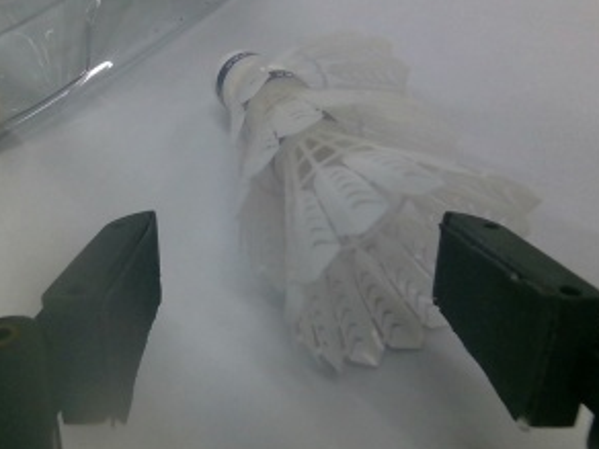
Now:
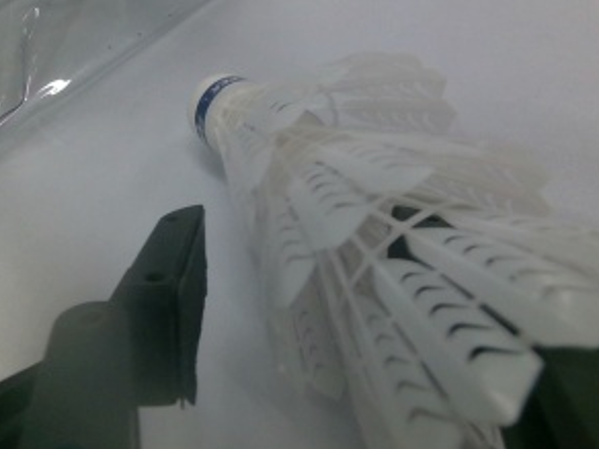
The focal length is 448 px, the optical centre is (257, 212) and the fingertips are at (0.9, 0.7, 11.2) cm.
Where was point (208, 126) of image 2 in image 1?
[224, 94]
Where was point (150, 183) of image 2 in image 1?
[181, 139]
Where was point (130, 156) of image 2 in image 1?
[167, 118]
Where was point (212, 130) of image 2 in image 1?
[227, 97]
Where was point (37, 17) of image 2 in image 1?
[99, 5]
